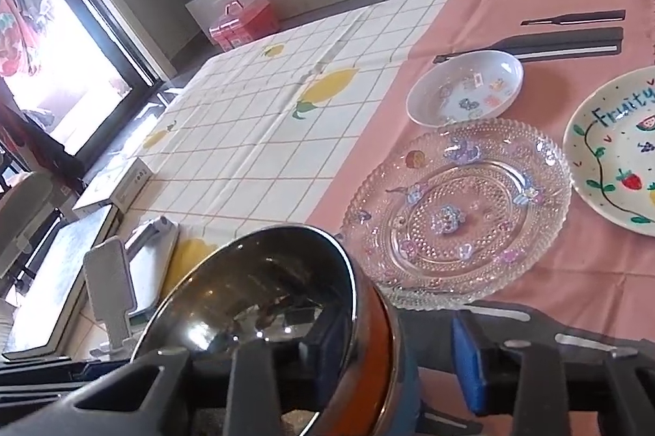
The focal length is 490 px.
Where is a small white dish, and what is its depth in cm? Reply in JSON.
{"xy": [465, 88], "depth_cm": 38.2}
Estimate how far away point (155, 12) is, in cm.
231.3
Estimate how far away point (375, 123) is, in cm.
41.0
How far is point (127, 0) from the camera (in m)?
2.174
